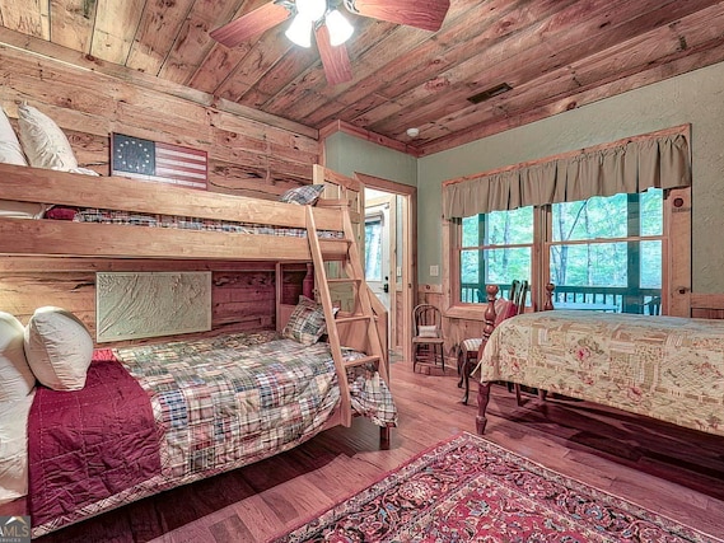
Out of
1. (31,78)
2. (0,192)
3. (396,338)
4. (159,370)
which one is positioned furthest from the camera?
(396,338)

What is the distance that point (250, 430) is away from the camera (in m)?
1.71

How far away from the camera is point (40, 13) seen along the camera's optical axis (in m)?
2.15

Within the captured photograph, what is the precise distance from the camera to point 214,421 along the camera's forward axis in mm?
1622

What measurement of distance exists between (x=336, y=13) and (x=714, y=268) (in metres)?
3.03

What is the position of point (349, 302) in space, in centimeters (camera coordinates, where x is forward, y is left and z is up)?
(376, 14, -33)

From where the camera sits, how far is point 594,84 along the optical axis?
2978 mm

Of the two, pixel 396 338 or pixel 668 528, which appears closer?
pixel 668 528

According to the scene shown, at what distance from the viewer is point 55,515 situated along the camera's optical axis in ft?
4.12

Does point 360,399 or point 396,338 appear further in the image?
point 396,338

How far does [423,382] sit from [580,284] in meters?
1.71

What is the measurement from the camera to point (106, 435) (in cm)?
137

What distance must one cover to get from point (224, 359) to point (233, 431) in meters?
0.58

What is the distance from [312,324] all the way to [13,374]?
1.63 meters

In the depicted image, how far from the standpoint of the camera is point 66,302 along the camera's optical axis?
2427 millimetres

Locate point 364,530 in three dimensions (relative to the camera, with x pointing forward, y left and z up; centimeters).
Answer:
(150, -1, -110)

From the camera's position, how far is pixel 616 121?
2.95 metres

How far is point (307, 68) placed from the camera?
266cm

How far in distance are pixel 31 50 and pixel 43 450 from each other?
2.66 meters

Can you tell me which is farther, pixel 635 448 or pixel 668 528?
pixel 635 448

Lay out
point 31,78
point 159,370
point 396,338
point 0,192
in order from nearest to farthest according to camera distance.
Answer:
point 0,192, point 159,370, point 31,78, point 396,338

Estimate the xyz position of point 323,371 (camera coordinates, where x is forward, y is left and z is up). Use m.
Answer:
(2.05, 0.22, -0.58)

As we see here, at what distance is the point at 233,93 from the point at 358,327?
7.60 ft
